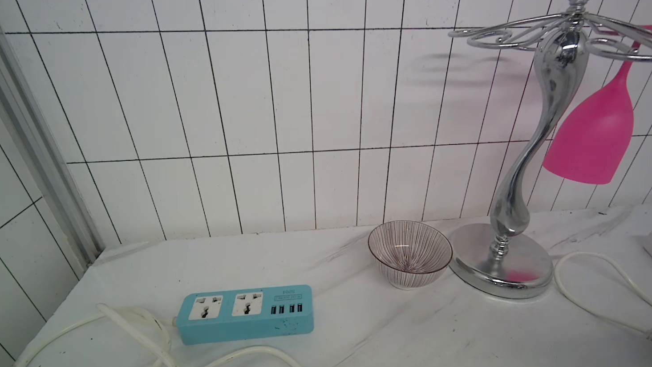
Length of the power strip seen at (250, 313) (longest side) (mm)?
around 155 mm

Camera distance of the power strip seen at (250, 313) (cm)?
around 34.5 cm

